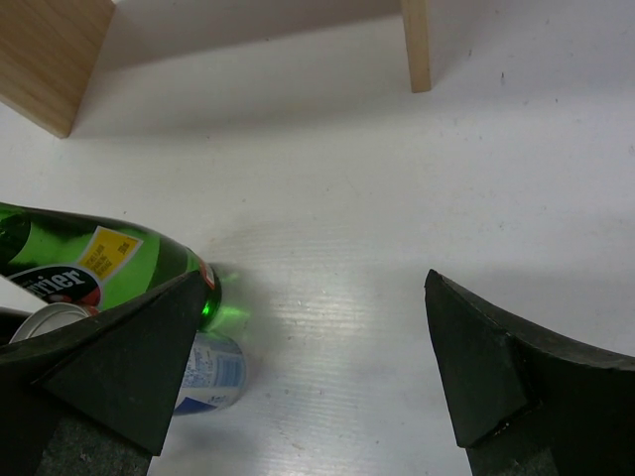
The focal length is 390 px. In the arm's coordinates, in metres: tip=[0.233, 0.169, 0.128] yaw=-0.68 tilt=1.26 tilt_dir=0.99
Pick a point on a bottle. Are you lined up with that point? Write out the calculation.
Bottle: at (73, 258)
Going straight down, the gripper lands at: (377, 329)
Offset right in the image ≈ -0.125 m
Offset up in the image ≈ 0.021 m
Image right, in the arm's axes = (cos(yaw), sin(yaw)) = (cos(-0.68), sin(-0.68)) = (0.778, -0.629)
Image up, in the arm's axes = (-sin(yaw), cos(yaw)) = (0.629, 0.778)
Move = offset right * image right + offset up * image up = -0.125 * (0.778, -0.629) + 0.021 * (0.629, 0.778) = (-0.084, 0.095) m
Goal = tip + move = (0.233, 0.169) + (-0.084, 0.095) = (0.149, 0.264) m
Distance to move = sqrt((-0.084)^2 + 0.095^2) = 0.127 m
Lined up (within 0.02 m)? 0.127 >= 0.02, so no
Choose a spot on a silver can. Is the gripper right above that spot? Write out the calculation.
Silver can: at (54, 316)
Going straight down, the gripper lands at: (377, 329)
Offset right in the image ≈ -0.118 m
Offset up in the image ≈ -0.010 m, ignoring height (the point only appears above the landing spot because of the viewpoint)
Image right, in the arm's axes = (cos(yaw), sin(yaw)) = (cos(-0.68), sin(-0.68)) = (0.778, -0.629)
Image up, in the arm's axes = (-sin(yaw), cos(yaw)) = (0.629, 0.778)
Move = offset right * image right + offset up * image up = -0.118 * (0.778, -0.629) + (-0.010) * (0.629, 0.778) = (-0.098, 0.066) m
Goal = tip + move = (0.233, 0.169) + (-0.098, 0.066) = (0.135, 0.235) m
Distance to move = sqrt((-0.098)^2 + 0.066^2) = 0.118 m
Lined up (within 0.02 m)? 0.118 >= 0.02, so no
